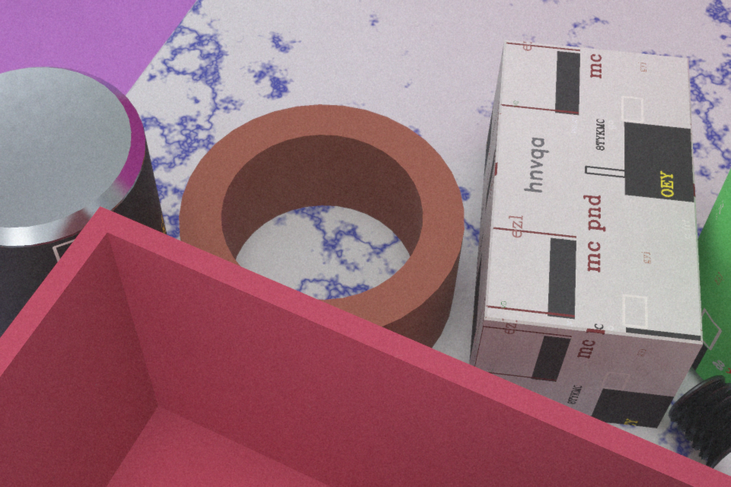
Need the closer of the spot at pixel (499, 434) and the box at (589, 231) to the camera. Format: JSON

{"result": "spot at pixel (499, 434)"}

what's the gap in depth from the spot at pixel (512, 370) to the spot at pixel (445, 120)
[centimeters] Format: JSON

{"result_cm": 10.8}

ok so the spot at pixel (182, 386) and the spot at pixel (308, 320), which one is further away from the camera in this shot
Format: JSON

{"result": "spot at pixel (182, 386)"}

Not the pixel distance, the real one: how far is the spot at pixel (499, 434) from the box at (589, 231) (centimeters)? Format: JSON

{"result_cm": 10.8}

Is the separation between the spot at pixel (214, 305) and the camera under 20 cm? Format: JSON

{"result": false}

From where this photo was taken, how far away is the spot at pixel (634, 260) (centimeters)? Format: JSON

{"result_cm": 40.1}

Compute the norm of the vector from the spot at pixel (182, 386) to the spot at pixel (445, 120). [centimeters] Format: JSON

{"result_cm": 18.5}

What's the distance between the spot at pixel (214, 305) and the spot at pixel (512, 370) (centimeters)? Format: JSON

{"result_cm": 12.3}

